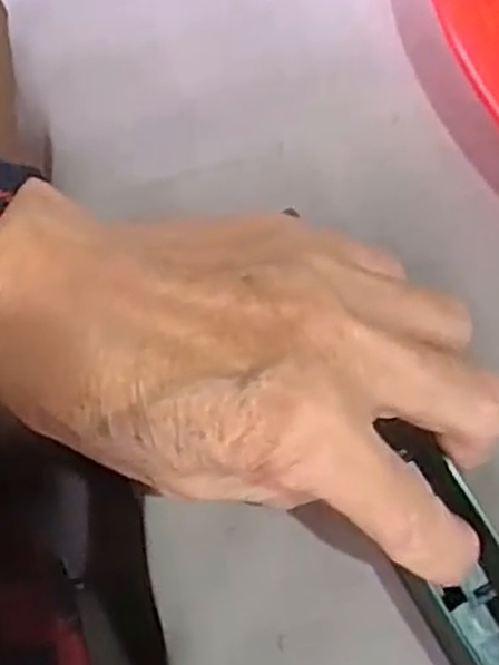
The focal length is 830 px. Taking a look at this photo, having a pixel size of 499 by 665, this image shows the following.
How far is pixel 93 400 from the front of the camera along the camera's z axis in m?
0.186

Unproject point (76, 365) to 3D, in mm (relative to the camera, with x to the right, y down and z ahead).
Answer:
(-39, 8, 186)

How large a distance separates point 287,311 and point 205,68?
0.125 meters

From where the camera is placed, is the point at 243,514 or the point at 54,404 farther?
the point at 243,514

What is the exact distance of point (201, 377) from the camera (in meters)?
0.185

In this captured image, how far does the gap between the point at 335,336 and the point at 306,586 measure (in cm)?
9.1

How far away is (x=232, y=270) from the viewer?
199 millimetres

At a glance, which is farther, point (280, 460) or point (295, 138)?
point (295, 138)

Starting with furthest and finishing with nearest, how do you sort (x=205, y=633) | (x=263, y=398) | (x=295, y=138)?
(x=295, y=138) → (x=205, y=633) → (x=263, y=398)

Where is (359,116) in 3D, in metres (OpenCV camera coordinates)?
(0.037, -0.074, 0.282)

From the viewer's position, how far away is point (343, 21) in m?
0.288

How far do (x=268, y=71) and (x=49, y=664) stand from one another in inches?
8.84

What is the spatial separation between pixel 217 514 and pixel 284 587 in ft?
0.093

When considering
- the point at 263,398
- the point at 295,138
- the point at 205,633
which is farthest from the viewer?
the point at 295,138

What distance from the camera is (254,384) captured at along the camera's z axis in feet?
0.603

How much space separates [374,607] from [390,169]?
13.8 cm

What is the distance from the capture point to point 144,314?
0.622 feet

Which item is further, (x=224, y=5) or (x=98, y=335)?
(x=224, y=5)

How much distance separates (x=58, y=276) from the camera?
190mm

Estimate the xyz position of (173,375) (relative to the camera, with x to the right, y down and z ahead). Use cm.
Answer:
(-1.7, 1.0, 18.5)

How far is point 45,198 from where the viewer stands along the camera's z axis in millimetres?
206

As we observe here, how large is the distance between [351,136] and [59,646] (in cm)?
20.8

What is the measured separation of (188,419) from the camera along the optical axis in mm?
186
